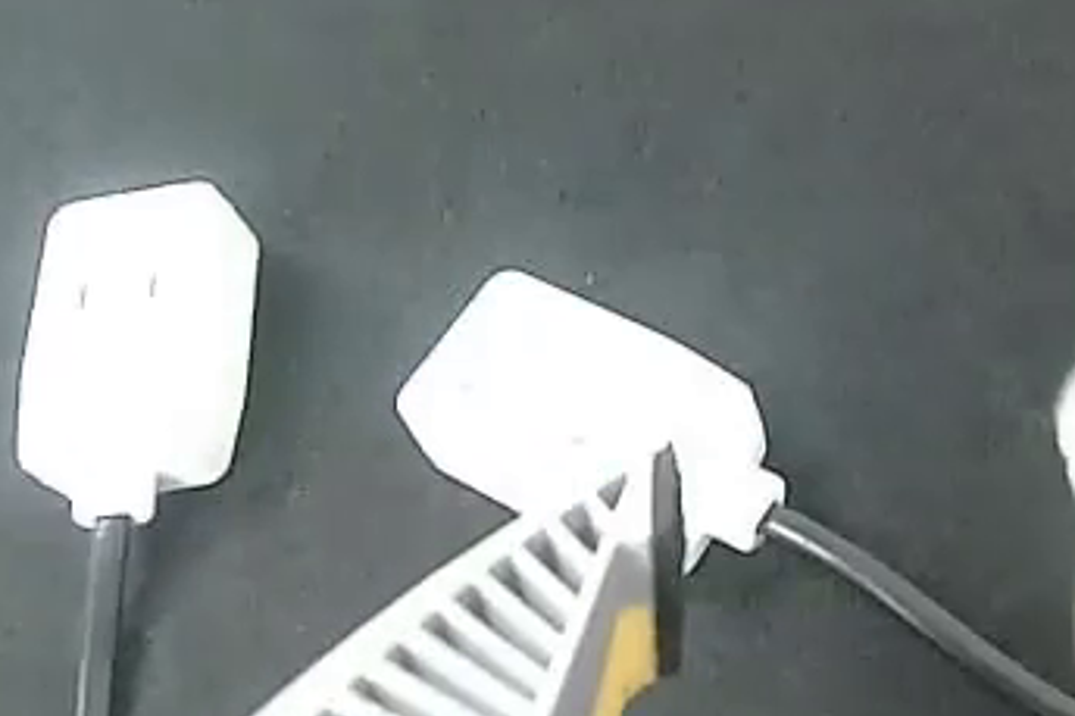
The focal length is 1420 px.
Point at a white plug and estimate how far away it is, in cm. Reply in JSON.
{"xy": [135, 354], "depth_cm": 22.3}
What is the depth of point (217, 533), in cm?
22.6
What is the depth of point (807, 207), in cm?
24.9
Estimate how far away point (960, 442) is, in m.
0.22
